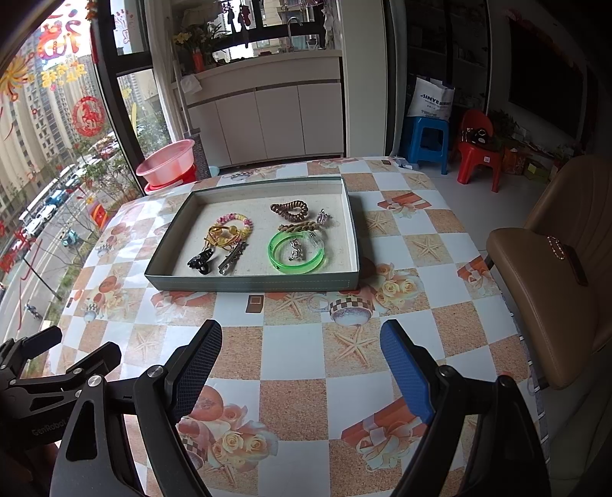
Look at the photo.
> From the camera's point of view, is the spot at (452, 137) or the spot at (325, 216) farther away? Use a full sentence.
Looking at the spot at (325, 216) and the spot at (452, 137), the one further back is the spot at (452, 137).
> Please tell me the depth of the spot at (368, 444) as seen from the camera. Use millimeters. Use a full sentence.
The spot at (368, 444) has a depth from the camera of 161 mm.
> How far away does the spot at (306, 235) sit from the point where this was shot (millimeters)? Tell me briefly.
The spot at (306, 235) is at a depth of 339 mm.
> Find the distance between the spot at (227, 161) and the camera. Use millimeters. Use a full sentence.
The distance between the camera and the spot at (227, 161) comes out to 1661 mm.
